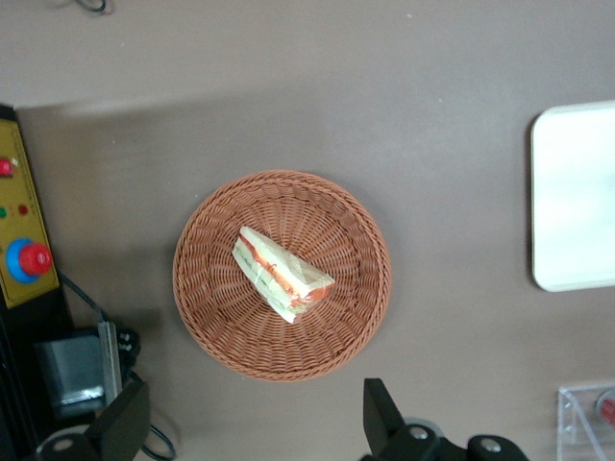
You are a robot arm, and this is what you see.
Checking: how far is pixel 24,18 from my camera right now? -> 504 millimetres.
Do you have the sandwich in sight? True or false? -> True.
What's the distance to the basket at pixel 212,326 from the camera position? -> 532 millimetres.
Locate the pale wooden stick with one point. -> Not found.
